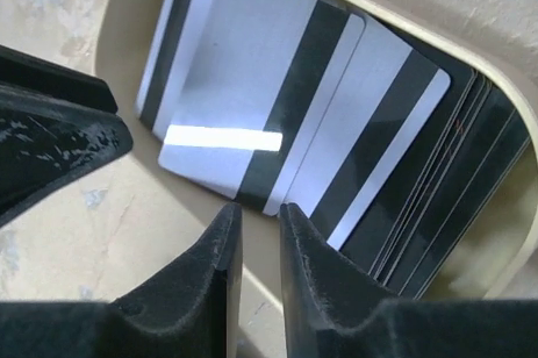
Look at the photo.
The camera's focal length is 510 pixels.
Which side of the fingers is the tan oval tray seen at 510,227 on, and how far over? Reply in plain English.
The left-right offset of the tan oval tray seen at 510,227 with respect to the end effector is 0.079m to the right.
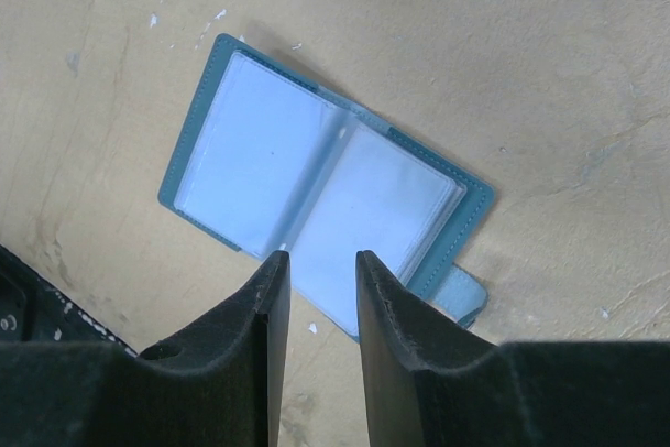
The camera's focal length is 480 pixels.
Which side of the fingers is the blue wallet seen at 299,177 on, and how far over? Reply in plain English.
The left-right offset of the blue wallet seen at 299,177 with respect to the end effector is 0.012m to the left.
